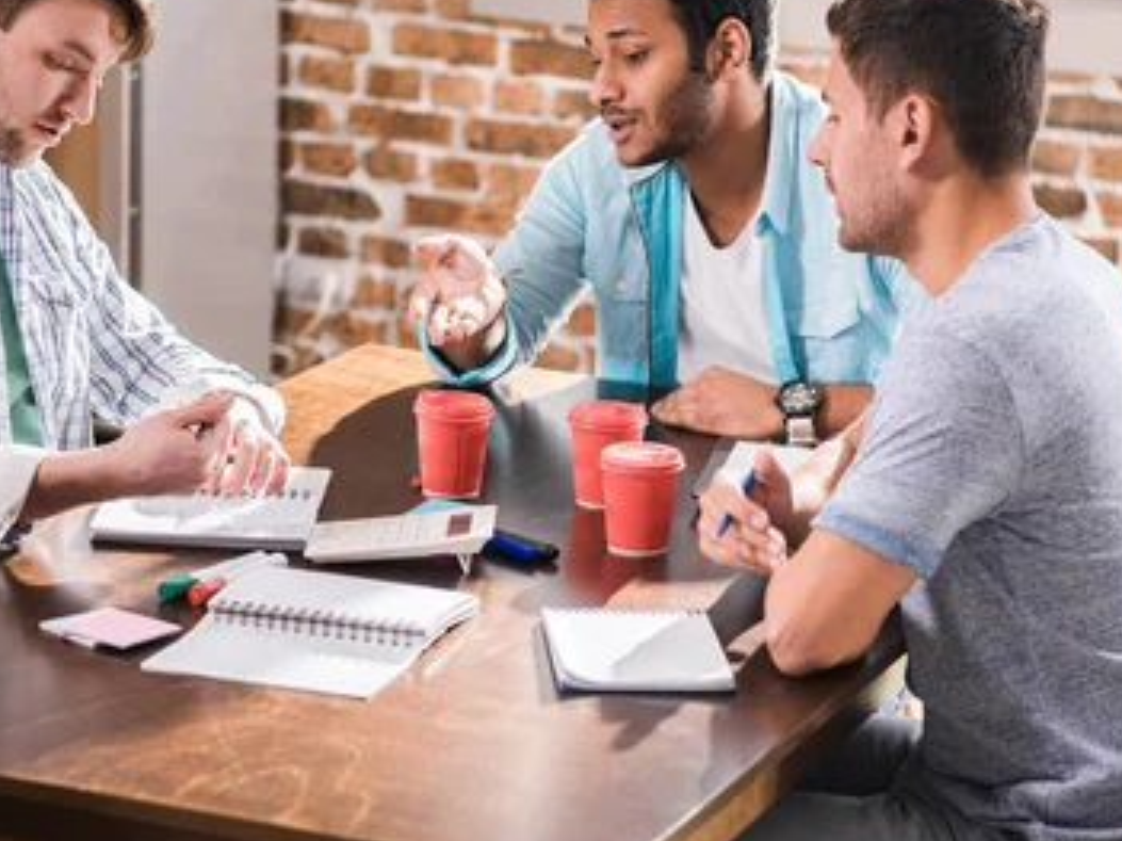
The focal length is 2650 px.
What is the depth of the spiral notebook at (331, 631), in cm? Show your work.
Endpoints: (144, 667), (477, 600)
Real span ≈ 29.6 cm
Apparent span = √((477 − 144)² + (667 − 600)²) = 340 px
Distance from the camera = focal length × real span / apparent span = 2650 × 29.6 / 340 = 230.7 cm
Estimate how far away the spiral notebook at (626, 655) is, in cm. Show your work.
Endpoints: (546, 651), (725, 651)
Real span ≈ 15.4 cm
Apparent span = 725 − 546 = 179 px
Distance from the camera = focal length × real span / apparent span = 2650 × 15.4 / 179 = 228.0 cm
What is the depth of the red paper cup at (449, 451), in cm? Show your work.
Endpoints: (453, 388), (453, 500)
Real span ≈ 11.6 cm
Apparent span = 500 − 388 = 112 px
Distance from the camera = focal length × real span / apparent span = 2650 × 11.6 / 112 = 274.5 cm
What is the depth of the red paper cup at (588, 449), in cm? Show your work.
Endpoints: (599, 398), (599, 510)
Real span ≈ 11.5 cm
Apparent span = 510 − 398 = 112 px
Distance from the camera = focal length × real span / apparent span = 2650 × 11.5 / 112 = 272.1 cm
